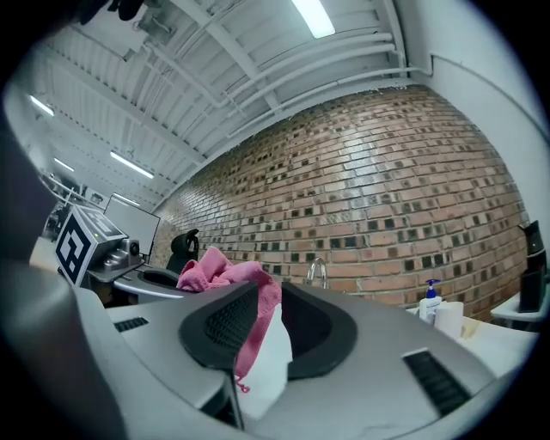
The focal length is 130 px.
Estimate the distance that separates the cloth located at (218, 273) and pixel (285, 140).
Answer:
About 1.188 metres.
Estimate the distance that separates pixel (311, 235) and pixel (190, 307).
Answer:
About 0.623 metres.
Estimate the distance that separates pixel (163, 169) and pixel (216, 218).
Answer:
About 2.597 metres.
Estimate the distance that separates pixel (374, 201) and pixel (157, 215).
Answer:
About 4.041 metres.
